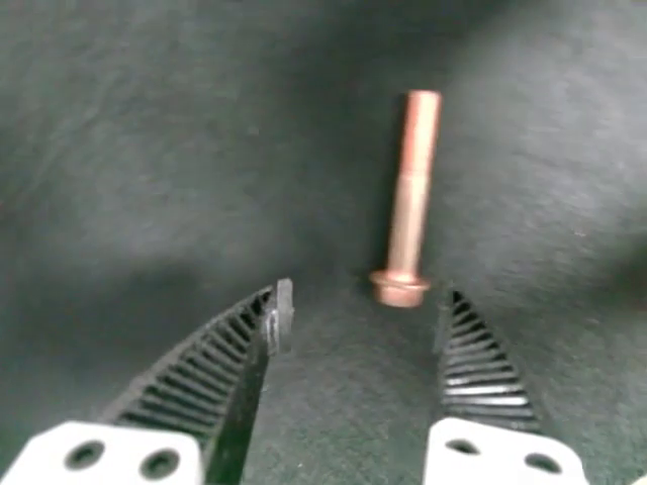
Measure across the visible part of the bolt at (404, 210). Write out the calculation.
True span ≈ 7.7 cm
Opposite edges: (398, 306), (413, 90)
Span in pixels = √((413 − 398)² + (306 − 90)²) = 217 px
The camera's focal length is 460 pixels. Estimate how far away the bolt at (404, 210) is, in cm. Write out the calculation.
Depth = focal length × true span ÷ span in pixels = 460 × 7.7 ÷ 217 = 16.3 cm
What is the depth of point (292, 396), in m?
0.192
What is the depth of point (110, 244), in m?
0.182
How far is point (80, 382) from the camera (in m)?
0.199
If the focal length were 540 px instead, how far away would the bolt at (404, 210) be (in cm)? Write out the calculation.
Depth = focal length × true span ÷ span in pixels = 540 × 7.7 ÷ 217 = 19.2 cm
